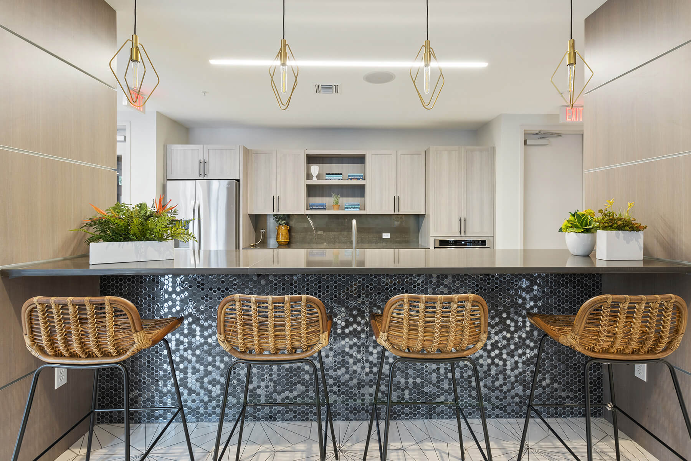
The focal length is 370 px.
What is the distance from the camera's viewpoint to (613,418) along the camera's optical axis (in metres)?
1.79

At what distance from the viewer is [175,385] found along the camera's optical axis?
168cm

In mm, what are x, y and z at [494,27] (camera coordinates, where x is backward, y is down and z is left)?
(-2432, -1327, -971)

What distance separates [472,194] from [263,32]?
306cm

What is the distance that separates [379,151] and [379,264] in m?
3.24

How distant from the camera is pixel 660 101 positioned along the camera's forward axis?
1799 millimetres

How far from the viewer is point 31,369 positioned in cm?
170

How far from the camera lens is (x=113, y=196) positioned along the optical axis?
88.6 inches

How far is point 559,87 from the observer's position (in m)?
3.51

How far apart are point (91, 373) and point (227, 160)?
2.92 metres

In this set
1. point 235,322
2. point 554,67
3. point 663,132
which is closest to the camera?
point 235,322

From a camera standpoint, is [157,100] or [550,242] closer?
[157,100]

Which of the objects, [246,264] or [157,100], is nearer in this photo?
[246,264]

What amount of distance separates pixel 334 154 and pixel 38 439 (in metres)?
3.91

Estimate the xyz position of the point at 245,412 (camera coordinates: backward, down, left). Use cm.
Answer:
(-200, 98, 54)

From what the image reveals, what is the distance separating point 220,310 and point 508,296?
1.52 metres

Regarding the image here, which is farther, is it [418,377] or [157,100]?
[157,100]

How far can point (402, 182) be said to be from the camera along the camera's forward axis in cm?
474

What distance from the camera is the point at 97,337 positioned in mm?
1382

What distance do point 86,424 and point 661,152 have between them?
327cm

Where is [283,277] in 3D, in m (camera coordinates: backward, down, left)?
(-2.01, 0.25, 0.34)

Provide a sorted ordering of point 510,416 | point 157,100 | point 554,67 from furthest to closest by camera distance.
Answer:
point 157,100
point 554,67
point 510,416

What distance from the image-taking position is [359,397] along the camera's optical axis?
208 cm
